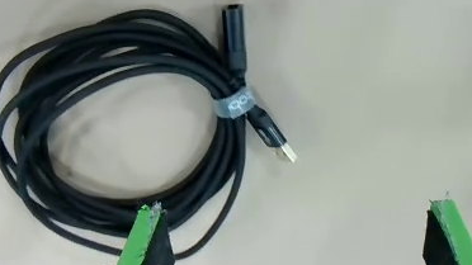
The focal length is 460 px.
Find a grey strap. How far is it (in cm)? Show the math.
Position in the image: (231, 103)
Opposite edges: (216, 114), (252, 96)
Span in the image = √((252 - 216)² + (114 - 96)²) = 40 px
Actual span ≈ 2.0 cm
Depth = focal length · actual span / span in the image = 460 · 2.0 / 40 = 23.0 cm
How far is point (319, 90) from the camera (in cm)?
25.7
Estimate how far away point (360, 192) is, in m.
0.28
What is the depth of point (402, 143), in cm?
28.6
